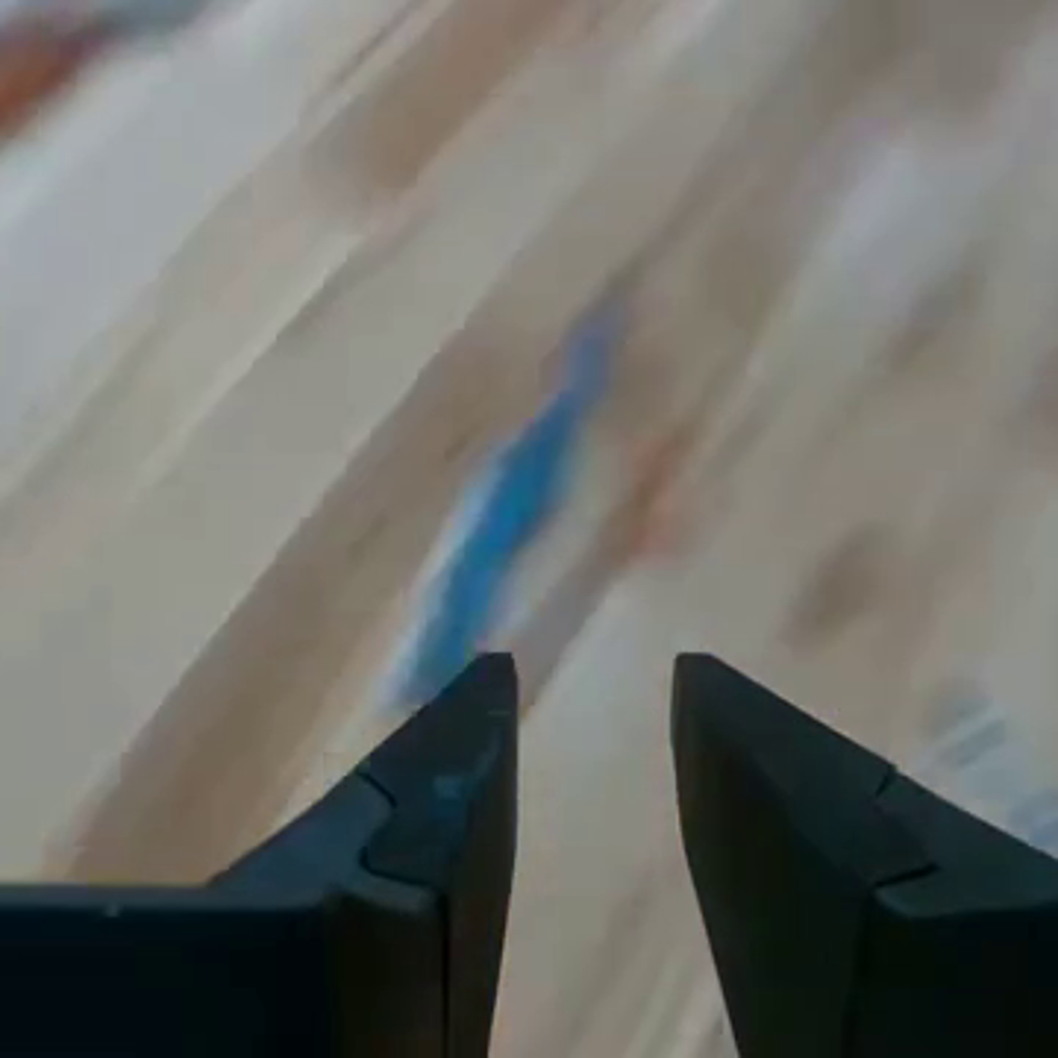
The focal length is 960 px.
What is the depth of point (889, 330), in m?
0.350
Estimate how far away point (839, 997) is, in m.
0.065
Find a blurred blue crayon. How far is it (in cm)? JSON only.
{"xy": [506, 536], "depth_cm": 29.5}
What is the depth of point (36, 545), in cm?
26.8
